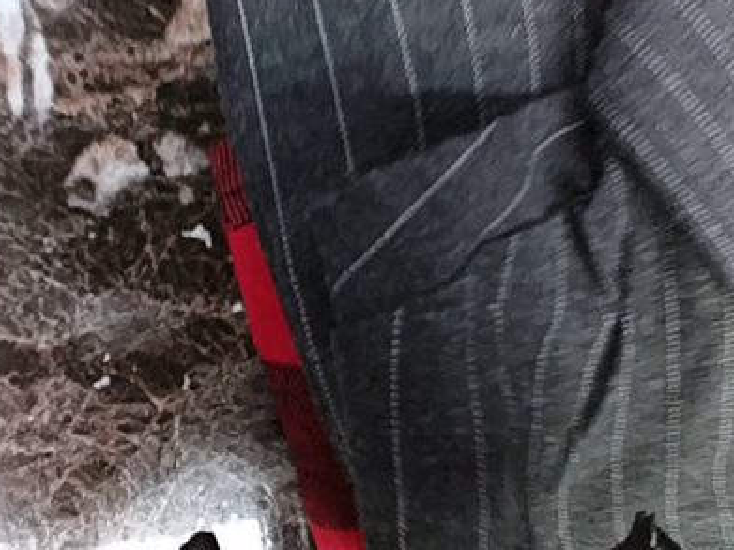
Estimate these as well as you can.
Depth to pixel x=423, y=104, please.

9.4cm

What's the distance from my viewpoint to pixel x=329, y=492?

12.8cm

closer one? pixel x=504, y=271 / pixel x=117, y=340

pixel x=504, y=271

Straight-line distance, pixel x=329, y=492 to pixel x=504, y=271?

6.5cm

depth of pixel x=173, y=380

12.6cm

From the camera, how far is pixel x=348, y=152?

9.3cm

